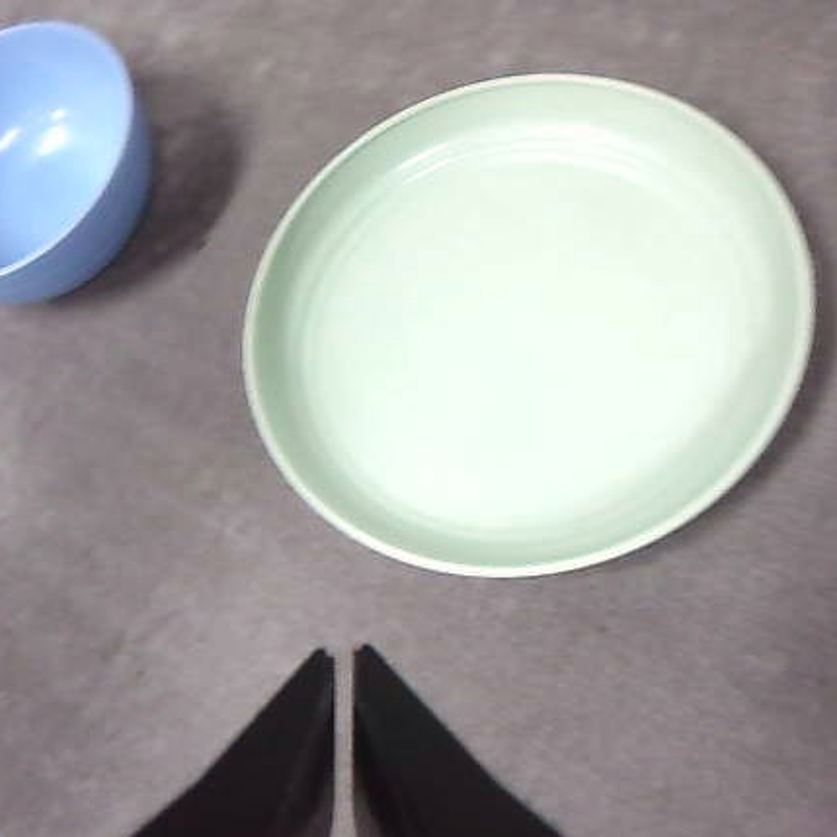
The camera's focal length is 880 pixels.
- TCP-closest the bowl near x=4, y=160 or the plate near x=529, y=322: plate
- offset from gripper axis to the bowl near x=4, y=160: left: 166 mm and up: 54 mm
